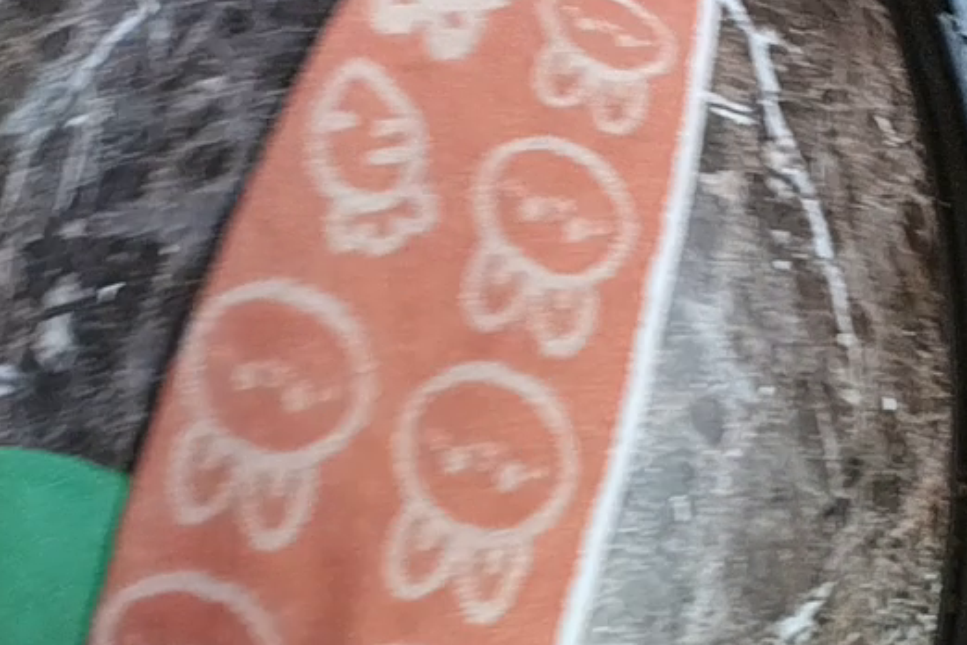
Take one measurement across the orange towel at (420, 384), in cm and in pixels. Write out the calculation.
True span: about 12.4 cm
Opposite edges: (192, 321), (617, 439)
Apparent span = sqrt((617 - 192)^2 + (439 - 321)^2) = 441 px
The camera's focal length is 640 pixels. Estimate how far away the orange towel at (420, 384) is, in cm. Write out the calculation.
Depth = focal length * true span / apparent span = 640 * 12.4 / 441 = 18.0 cm
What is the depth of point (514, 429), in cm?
17.5
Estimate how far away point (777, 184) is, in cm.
20.8
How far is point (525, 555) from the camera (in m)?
0.171
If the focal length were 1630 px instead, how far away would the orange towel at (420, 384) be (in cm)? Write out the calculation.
Depth = focal length * true span / apparent span = 1630 * 12.4 / 441 = 45.8 cm
